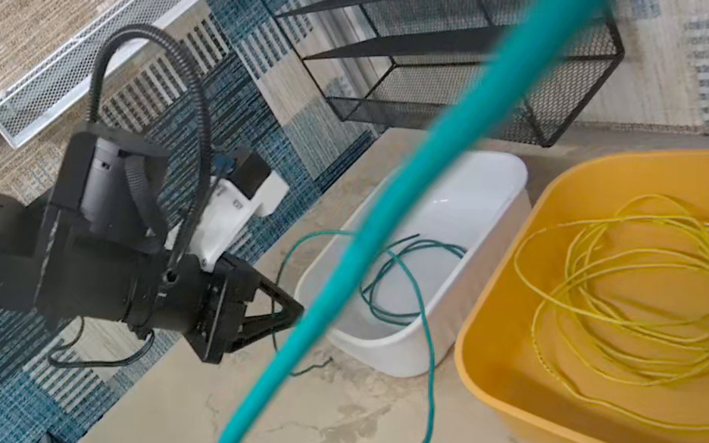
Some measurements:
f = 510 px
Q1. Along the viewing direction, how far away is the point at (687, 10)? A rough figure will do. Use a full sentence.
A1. From the look of it, the point at (687, 10) is 54 centimeters from the camera.

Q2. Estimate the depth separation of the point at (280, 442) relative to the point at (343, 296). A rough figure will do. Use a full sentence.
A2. Compared with the point at (343, 296), the point at (280, 442) is farther from the lens by 44 centimeters.

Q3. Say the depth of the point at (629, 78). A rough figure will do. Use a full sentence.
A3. The camera sees the point at (629, 78) at a depth of 62 centimeters.

